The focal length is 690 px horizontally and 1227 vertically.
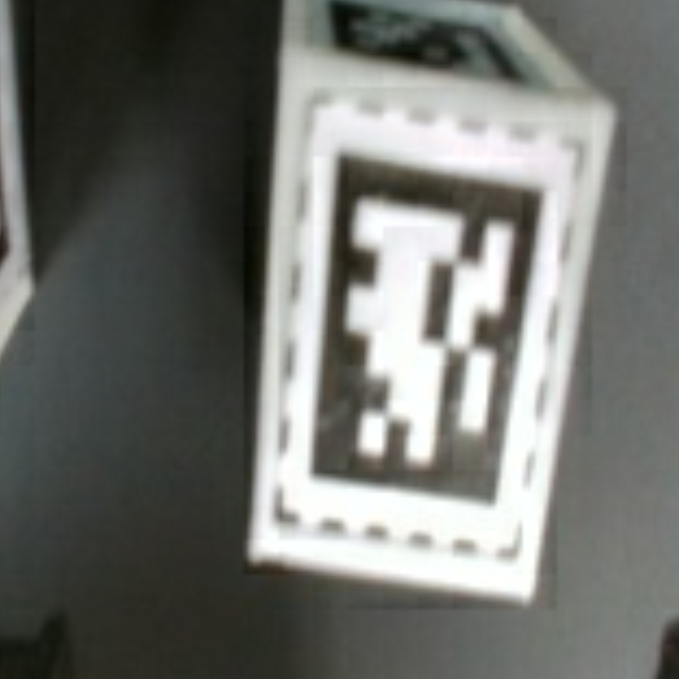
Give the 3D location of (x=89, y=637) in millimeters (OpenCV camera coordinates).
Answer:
(-40, 27, 110)

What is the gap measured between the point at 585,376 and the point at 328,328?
54 millimetres

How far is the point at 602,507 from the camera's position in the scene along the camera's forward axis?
0.11 metres

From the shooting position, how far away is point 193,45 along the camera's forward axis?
9.0 centimetres

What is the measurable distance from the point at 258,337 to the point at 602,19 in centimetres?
5.3

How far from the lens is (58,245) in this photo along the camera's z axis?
0.311 ft

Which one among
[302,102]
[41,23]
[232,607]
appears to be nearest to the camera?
[302,102]

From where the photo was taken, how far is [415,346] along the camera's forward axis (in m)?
0.07

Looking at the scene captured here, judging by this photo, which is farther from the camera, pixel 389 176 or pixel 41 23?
pixel 41 23

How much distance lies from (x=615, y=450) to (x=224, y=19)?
0.07 metres

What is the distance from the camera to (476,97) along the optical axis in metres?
0.06

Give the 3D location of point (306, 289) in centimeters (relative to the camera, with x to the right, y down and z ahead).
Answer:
(-0.3, -0.3, 6.7)

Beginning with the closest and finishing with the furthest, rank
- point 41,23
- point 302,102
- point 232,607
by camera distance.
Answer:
1. point 302,102
2. point 41,23
3. point 232,607

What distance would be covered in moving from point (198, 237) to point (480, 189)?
0.148 feet

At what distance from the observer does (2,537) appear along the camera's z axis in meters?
0.10

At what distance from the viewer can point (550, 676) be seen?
11.8 cm

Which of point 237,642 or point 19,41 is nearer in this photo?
point 19,41

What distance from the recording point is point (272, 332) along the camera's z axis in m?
0.07

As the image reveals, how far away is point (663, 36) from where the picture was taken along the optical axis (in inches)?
3.71

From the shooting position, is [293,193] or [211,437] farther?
[211,437]

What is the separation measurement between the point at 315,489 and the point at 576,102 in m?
0.03

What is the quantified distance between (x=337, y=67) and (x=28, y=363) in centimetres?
6.0

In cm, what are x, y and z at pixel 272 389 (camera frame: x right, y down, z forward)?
(-0.7, 0.3, 6.9)
